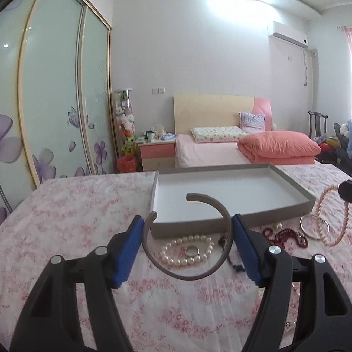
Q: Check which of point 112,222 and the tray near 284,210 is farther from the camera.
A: point 112,222
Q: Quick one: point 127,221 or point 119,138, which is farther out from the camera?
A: point 119,138
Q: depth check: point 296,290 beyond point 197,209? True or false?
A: false
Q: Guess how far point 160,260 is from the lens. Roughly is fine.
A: 216 mm
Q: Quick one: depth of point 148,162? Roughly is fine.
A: 2099 mm
